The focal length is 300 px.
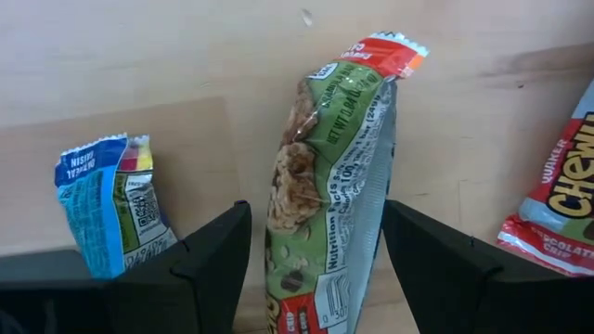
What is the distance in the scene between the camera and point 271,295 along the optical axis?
0.325ft

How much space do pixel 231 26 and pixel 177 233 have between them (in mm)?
79

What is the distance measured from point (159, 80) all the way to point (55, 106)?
0.04m

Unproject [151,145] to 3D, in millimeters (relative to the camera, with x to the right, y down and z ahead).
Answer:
(-53, -7, 112)

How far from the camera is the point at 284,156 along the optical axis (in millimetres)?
93

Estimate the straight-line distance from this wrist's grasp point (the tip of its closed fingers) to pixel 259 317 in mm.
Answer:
52

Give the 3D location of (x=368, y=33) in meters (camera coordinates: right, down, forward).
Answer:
(0.025, -0.045, 0.104)

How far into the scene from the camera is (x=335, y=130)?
0.09 meters

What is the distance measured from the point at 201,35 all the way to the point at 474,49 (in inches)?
3.76

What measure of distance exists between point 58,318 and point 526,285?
0.225 ft

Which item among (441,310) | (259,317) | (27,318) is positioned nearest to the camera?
(27,318)

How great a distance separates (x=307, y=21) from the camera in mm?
104

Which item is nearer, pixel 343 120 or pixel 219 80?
pixel 343 120

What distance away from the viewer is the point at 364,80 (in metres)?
0.09

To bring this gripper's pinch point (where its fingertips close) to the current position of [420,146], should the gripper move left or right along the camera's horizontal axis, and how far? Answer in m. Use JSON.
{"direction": "right", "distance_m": 0.036}

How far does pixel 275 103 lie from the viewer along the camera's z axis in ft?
0.36

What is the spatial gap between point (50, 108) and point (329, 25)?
0.10m

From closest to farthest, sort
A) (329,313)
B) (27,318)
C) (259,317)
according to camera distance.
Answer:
(27,318) → (329,313) → (259,317)

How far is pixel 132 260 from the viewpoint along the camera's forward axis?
0.301ft

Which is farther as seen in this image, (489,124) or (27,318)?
(489,124)

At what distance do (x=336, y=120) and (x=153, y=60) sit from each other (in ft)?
0.23

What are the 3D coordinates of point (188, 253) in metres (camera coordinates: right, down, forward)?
(-0.024, 0.020, 0.068)

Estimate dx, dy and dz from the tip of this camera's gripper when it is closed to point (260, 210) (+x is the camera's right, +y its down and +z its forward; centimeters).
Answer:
(-2.4, -0.1, 0.6)

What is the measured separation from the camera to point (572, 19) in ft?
0.34

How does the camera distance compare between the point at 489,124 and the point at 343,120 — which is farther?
the point at 489,124

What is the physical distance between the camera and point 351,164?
3.59 inches

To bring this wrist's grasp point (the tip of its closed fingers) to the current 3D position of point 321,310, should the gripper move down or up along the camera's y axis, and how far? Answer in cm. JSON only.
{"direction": "down", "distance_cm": 2.9}
